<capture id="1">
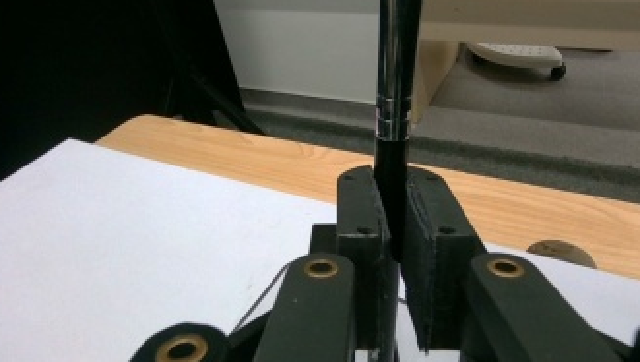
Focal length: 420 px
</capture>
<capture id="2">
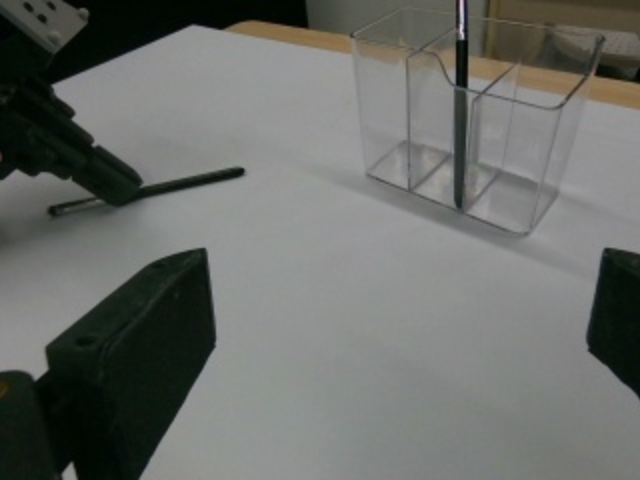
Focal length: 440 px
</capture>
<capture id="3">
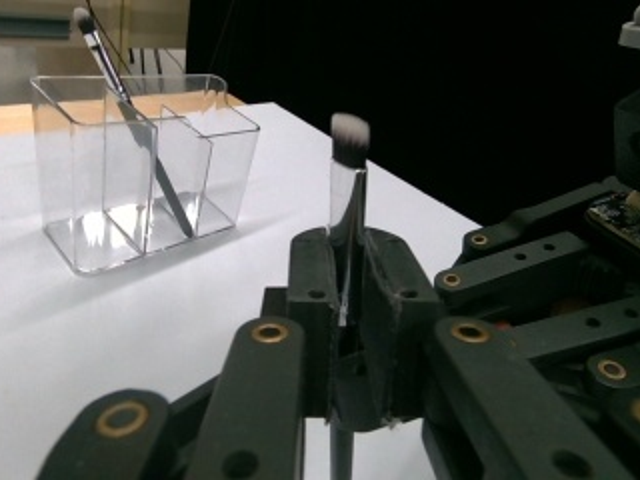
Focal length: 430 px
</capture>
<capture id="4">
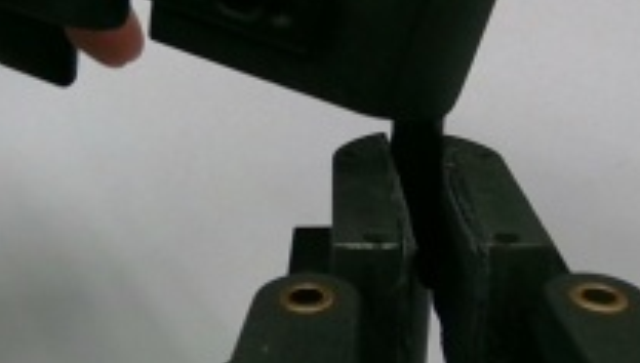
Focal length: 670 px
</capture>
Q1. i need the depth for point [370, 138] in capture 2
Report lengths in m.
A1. 0.29 m or so.

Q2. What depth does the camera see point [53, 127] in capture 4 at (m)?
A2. Depth: 0.31 m.

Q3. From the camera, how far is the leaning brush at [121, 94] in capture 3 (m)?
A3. The camera is 0.26 m from the leaning brush at [121, 94] in capture 3.

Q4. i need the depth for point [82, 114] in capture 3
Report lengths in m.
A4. Roughly 0.25 m.

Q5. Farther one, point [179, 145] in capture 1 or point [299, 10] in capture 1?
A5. I'd go with point [299, 10] in capture 1.

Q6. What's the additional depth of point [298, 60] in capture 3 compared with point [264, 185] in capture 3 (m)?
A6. Around 0.71 m, I think.

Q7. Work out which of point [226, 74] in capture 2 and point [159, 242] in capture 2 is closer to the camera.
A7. It looks like point [159, 242] in capture 2 is nearer.

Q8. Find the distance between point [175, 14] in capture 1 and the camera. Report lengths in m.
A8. Close to 1.40 m.

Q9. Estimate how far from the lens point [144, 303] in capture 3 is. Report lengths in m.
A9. 0.26 m, roughly.

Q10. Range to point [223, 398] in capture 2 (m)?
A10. Somewhere near 0.21 m.

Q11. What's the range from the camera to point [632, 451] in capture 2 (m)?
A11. I'd say 0.16 m.

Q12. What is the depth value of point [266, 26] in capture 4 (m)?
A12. I'd say 0.08 m.

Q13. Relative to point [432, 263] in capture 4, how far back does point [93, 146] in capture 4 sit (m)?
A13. by 0.20 m

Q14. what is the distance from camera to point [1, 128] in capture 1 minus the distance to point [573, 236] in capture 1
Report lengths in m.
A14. by 0.79 m

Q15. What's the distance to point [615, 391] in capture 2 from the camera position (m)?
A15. It's roughly 0.18 m from the lens.

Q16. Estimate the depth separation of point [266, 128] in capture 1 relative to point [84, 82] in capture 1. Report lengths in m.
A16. By about 0.44 m.

